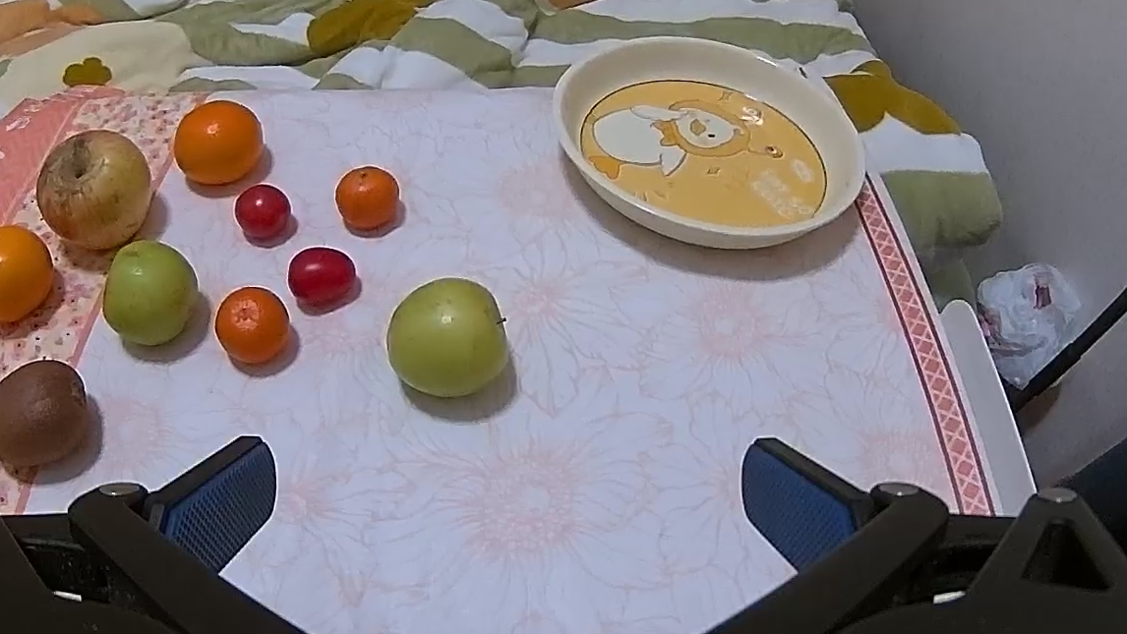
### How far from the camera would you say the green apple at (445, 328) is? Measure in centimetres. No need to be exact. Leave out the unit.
31

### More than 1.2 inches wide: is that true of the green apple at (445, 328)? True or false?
true

